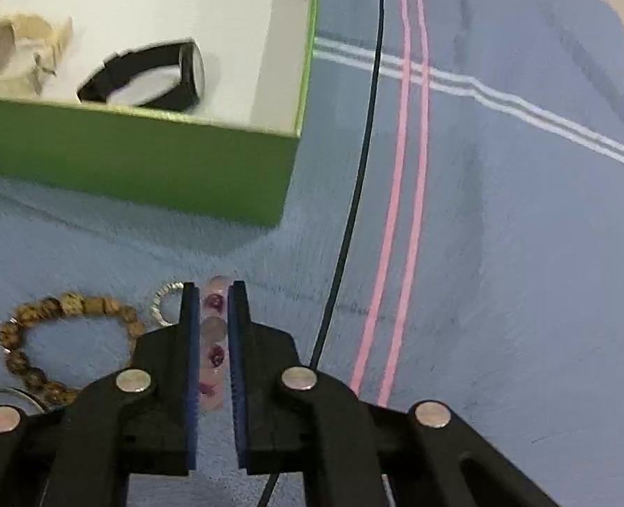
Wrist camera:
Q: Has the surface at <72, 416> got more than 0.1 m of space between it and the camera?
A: no
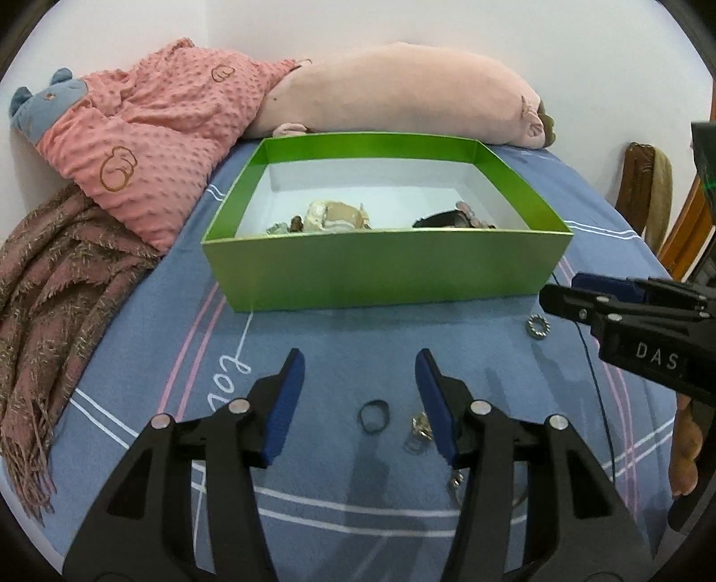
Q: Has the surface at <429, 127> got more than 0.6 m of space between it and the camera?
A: no
